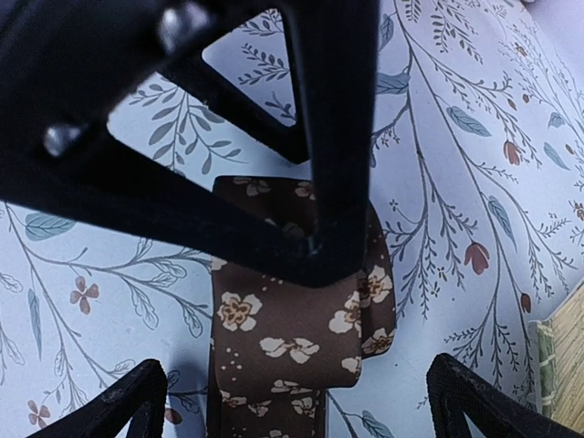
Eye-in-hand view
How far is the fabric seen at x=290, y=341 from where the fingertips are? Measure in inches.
approx. 1.2 in
